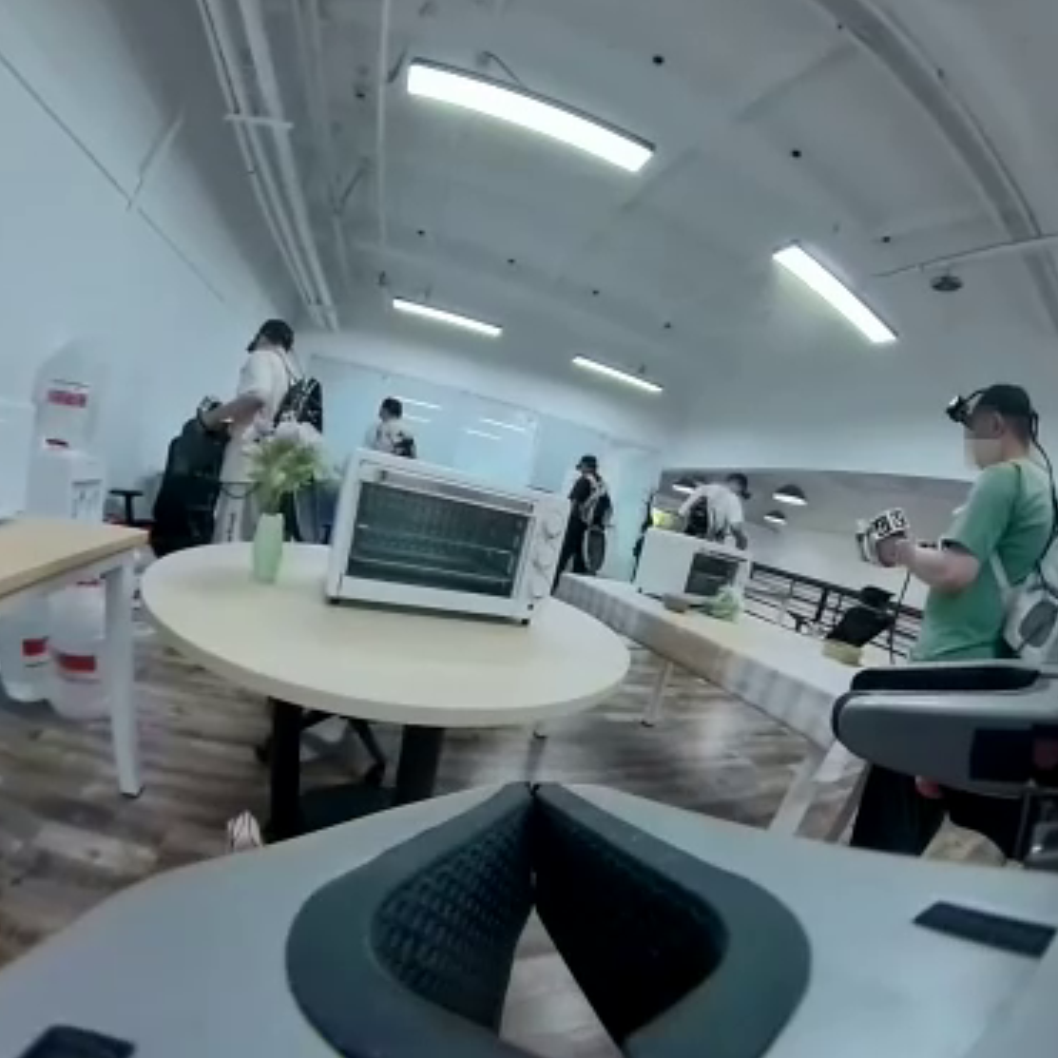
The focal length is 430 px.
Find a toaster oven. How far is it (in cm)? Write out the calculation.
Location: (446, 540)
Opposite edges: (330, 522), (552, 561)
Apparent size = sqrt((552 - 330)^2 + (561 - 522)^2) = 225 px
Physical size ≈ 43.9 cm
Depth = focal length * physical size / apparent size = 430 * 43.9 / 225 = 83.9 cm
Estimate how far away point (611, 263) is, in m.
4.408
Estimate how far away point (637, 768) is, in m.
1.956
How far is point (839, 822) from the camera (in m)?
1.438
